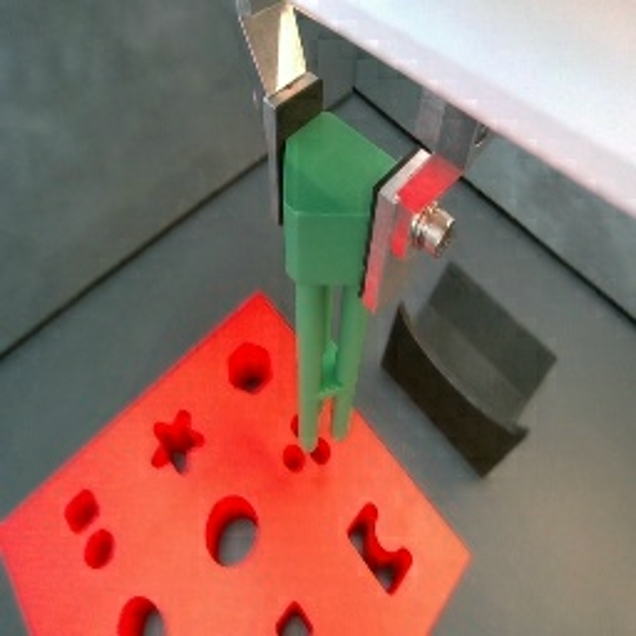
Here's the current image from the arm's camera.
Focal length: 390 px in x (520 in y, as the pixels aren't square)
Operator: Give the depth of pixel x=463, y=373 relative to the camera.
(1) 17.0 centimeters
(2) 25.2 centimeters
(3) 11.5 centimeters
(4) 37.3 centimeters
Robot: (4) 37.3 centimeters
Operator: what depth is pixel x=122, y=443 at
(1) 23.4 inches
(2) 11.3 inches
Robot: (2) 11.3 inches
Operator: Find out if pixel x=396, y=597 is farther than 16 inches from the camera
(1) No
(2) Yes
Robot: (1) No
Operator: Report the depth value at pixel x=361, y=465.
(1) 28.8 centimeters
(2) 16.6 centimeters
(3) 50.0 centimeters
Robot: (1) 28.8 centimeters
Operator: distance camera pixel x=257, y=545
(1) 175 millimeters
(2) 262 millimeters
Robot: (2) 262 millimeters
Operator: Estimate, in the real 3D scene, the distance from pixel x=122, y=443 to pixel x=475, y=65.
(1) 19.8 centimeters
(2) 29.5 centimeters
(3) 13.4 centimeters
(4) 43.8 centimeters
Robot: (2) 29.5 centimeters
